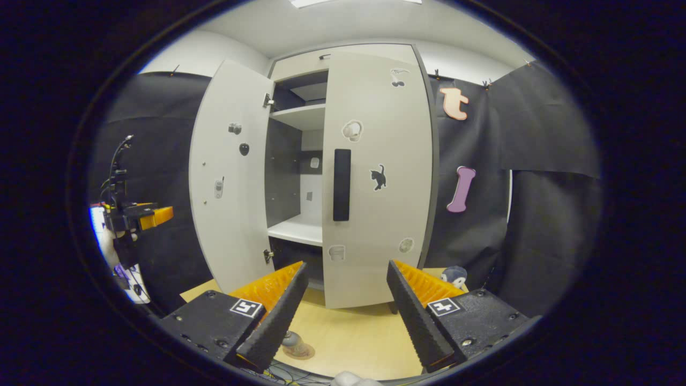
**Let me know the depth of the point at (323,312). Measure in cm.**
50.9 cm.

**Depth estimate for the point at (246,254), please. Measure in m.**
0.421 m.

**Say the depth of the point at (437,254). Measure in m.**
0.921 m.

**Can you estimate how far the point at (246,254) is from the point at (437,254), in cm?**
103.5 cm.

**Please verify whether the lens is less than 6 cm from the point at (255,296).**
Nope.

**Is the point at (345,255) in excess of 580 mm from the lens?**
Nope.

